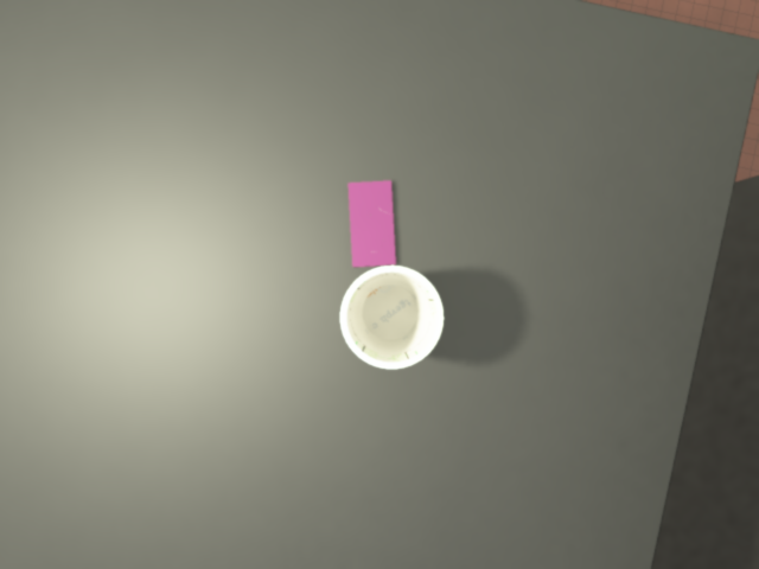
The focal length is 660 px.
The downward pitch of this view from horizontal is 90°.
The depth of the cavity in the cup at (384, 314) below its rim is 92 mm.
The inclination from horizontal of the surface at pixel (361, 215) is 0°.
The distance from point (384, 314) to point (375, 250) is 52 mm.
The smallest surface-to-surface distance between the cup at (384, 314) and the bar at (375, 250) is 13 mm.
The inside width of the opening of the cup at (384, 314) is 61 mm.
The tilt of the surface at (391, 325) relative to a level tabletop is 0°.
